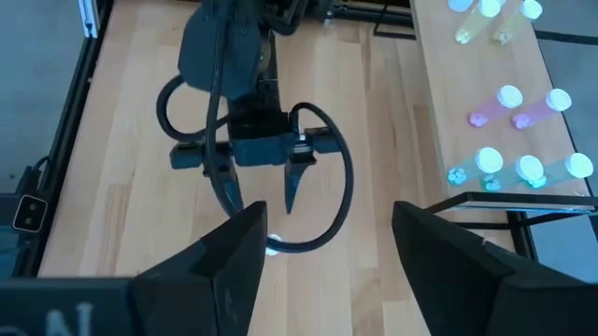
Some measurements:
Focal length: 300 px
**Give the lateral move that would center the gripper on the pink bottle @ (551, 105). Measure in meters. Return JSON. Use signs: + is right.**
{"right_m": 0.289}

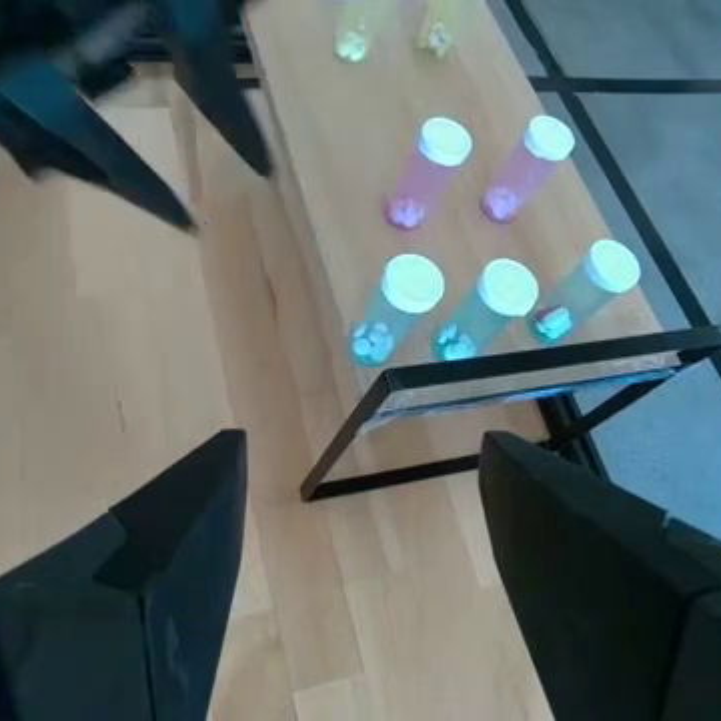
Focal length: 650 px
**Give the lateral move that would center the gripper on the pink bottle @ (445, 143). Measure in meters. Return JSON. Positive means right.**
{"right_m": 0.062}

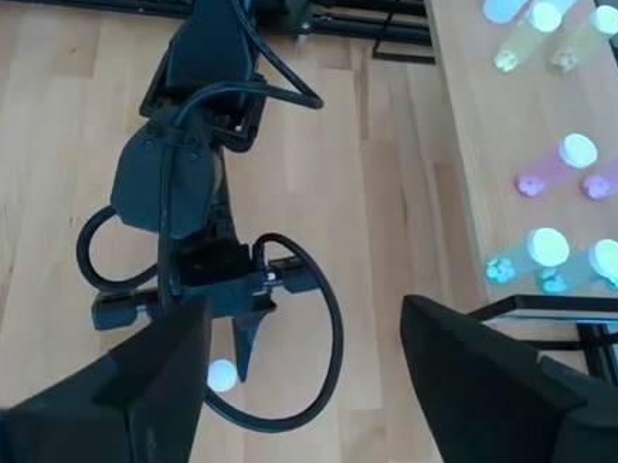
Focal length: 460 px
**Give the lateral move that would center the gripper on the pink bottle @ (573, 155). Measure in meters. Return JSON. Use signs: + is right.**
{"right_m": 0.228}

